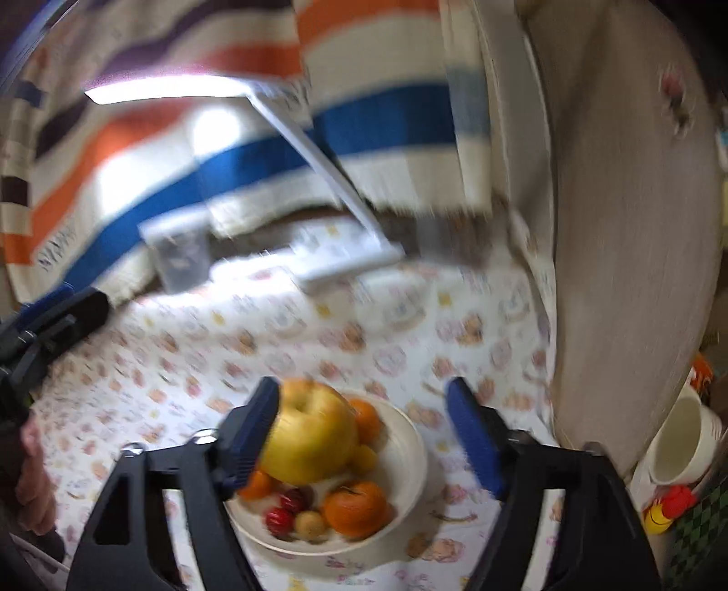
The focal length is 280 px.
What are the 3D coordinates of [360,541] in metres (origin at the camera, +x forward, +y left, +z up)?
(0.151, 0.003, -0.172)

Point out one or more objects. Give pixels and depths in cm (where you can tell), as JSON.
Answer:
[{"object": "red-yellow toy", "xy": [669, 506]}, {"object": "white cup", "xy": [678, 441]}, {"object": "apple", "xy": [314, 436], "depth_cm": 17.7}, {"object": "plate", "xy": [412, 473], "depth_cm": 21.0}]

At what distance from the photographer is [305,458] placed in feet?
0.562

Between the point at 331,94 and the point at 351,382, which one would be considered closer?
the point at 331,94

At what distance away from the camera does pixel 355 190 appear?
289 millimetres

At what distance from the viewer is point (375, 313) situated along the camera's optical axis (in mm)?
299

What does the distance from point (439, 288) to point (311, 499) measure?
0.792 ft

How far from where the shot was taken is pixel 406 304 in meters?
0.296

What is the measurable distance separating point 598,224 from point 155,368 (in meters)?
0.593

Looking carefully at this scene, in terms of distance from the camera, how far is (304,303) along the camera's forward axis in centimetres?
29.8

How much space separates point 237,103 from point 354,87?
15.8 centimetres

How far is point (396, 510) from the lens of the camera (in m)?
0.175

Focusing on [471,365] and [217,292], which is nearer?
[471,365]

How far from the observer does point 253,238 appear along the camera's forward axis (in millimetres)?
395

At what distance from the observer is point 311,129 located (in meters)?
0.257

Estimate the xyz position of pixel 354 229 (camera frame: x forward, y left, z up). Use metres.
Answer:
(0.383, 0.014, 0.108)

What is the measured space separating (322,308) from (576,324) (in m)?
0.272

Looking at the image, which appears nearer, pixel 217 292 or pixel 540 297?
pixel 540 297
